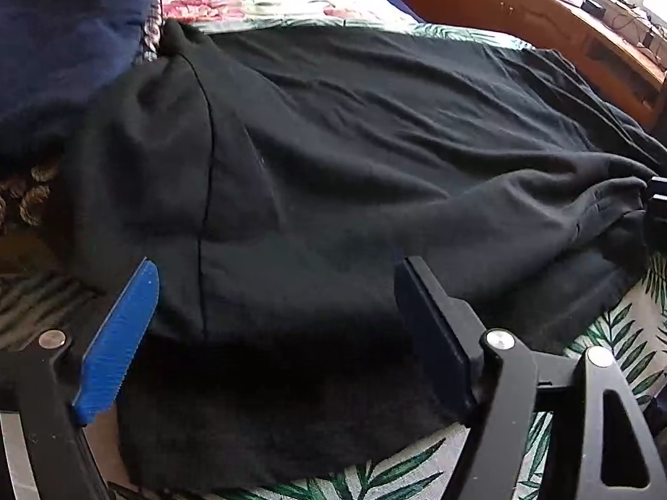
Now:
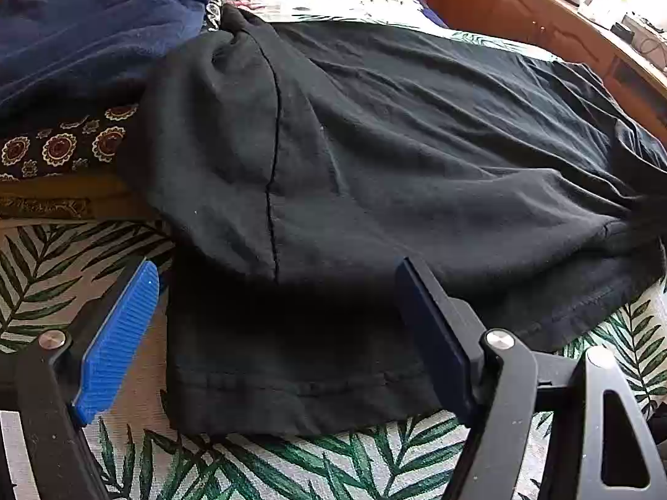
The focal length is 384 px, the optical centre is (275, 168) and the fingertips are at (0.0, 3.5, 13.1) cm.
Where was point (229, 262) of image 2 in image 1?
[154, 327]
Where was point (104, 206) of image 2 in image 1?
[44, 261]
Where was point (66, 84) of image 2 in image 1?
out of view
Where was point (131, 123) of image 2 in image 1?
[55, 183]
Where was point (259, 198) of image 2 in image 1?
[189, 250]
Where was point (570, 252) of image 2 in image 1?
[542, 263]
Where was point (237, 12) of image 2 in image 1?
[178, 30]
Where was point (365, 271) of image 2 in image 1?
[305, 317]
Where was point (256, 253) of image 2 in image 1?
[183, 314]
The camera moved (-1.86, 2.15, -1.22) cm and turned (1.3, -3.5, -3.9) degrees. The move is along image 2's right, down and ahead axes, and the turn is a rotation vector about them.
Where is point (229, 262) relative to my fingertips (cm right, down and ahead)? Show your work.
In image 1: (154, 327)
Lens distortion: too large to triangulate
Estimated depth ≈ 13.1 cm
Right of the camera = (x - centre x) · depth / focal length = (229 - 275) · 13.1 / 384 = -1.6 cm
Down from the camera = (y - centre y) · depth / focal length = (262 - 168) · 13.1 / 384 = 3.2 cm
Offset = (right, down, depth) - fingertips = (-1.6, 3.2, 13.1) - (0.0, 3.5, 13.1) = (-1.6, -0.3, 0.0) cm
Is that point where the fingertips would close? yes
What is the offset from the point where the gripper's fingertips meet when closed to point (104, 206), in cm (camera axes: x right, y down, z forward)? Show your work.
In image 1: (44, 261)
Lens distortion: too large to triangulate
Estimated depth ≈ 17.2 cm
Right of the camera ≈ -8.3 cm
Down from the camera ≈ 1.8 cm
Offset = (right, down, depth) - fingertips = (-8.3, 1.8, 17.2) - (0.0, 3.5, 13.1) = (-8.3, -1.7, 4.1) cm
Is that point where the fingertips would close? no
